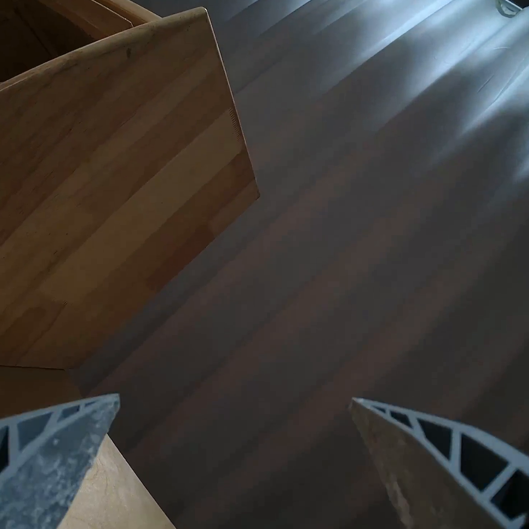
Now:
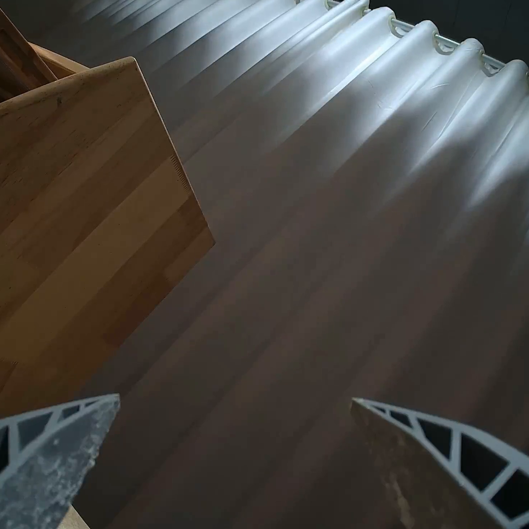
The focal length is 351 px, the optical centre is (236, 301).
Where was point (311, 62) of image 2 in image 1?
[366, 6]
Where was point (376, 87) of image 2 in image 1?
[433, 40]
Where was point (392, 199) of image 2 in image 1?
[440, 161]
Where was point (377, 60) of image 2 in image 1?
[436, 13]
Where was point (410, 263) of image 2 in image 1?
[449, 229]
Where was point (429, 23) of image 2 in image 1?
out of view
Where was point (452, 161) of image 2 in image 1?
[505, 129]
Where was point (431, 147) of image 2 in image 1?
[484, 111]
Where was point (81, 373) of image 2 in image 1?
[123, 313]
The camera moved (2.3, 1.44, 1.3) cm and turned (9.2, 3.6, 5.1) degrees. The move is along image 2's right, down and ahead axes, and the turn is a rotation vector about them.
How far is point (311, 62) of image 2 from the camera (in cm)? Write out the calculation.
In image 1: (366, 6)
Lens distortion: too large to triangulate
Depth by eye ≈ 142.8 cm
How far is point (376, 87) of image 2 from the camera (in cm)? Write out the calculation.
In image 1: (433, 40)
Lens distortion: too large to triangulate
Depth by eye ≈ 134.0 cm
